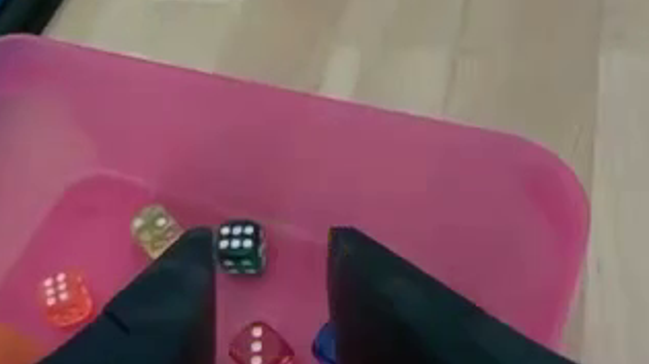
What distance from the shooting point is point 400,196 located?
0.199 m

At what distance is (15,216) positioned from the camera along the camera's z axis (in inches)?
9.40

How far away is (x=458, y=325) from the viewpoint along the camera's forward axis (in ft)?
0.250

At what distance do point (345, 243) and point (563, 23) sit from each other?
0.206m

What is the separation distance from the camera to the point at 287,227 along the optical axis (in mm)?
231

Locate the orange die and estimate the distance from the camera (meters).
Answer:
(66, 301), 0.220 meters

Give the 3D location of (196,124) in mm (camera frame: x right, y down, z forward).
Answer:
(-42, -19, 216)

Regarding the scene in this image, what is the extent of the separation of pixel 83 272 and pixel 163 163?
0.161 feet

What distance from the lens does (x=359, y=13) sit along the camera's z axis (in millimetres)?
293

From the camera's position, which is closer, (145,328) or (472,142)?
(145,328)

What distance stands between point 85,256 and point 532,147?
156 millimetres

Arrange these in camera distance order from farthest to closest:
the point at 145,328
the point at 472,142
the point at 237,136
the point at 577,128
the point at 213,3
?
1. the point at 213,3
2. the point at 577,128
3. the point at 237,136
4. the point at 472,142
5. the point at 145,328

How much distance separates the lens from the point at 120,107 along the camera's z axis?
223mm

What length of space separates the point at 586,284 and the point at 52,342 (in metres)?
0.170

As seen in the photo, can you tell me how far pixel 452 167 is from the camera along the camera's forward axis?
18.3cm

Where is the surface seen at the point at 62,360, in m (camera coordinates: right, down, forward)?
(-0.025, 0.017, 0.062)

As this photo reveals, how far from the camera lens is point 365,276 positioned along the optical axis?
0.090 meters
